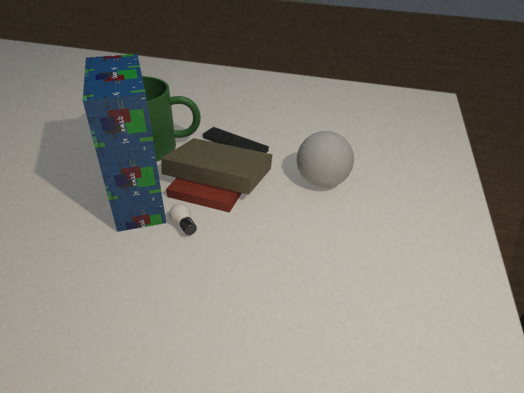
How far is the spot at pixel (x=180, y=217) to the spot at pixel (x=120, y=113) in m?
0.121m
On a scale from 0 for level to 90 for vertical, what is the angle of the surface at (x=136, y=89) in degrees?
0 degrees
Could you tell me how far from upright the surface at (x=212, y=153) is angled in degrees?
79 degrees
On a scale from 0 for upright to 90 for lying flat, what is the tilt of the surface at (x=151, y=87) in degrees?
0 degrees
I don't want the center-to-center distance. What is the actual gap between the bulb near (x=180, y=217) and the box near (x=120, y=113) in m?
0.004m
